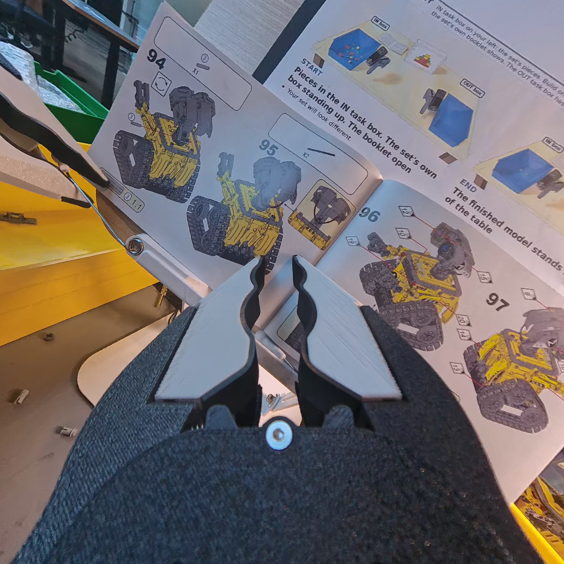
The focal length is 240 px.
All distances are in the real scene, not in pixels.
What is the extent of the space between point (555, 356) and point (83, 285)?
1.219ft

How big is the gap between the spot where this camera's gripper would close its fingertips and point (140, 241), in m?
0.093

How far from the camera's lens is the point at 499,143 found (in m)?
0.147

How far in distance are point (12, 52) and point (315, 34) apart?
572mm

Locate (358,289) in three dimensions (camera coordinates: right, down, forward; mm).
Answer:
(48, 5, 147)

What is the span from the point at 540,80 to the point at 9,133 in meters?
0.334

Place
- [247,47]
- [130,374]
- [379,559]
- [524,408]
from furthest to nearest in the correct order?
[247,47], [524,408], [130,374], [379,559]

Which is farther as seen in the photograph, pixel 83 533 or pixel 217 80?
pixel 217 80

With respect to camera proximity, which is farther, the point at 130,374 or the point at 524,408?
the point at 524,408

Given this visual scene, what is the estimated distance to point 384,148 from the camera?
6.04 inches

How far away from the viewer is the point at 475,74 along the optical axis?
0.490ft

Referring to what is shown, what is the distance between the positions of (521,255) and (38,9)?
165.70 inches

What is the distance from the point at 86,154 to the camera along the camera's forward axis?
159 mm

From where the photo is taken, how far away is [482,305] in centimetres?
14.2

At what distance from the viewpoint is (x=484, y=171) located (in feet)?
0.482

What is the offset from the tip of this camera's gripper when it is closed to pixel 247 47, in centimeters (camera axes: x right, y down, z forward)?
(-2.4, -14.9, 1.2)

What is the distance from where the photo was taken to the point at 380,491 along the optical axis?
0.044 m

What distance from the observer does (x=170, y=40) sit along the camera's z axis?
0.512 feet

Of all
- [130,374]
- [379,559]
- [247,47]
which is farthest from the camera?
[247,47]

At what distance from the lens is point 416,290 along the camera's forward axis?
14.5cm

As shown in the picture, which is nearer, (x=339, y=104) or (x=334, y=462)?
(x=334, y=462)

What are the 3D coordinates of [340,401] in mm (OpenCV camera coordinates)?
(16, 33, 66)

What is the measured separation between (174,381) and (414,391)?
0.067 meters

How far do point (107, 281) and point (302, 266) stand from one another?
24.4 cm

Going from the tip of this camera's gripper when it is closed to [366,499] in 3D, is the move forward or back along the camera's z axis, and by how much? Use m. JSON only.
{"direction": "back", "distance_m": 0.110}

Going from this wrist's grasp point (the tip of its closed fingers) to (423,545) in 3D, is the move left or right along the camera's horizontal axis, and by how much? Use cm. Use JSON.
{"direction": "right", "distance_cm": 2.3}

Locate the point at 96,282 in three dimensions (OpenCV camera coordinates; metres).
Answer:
(-0.192, 0.000, 0.245)
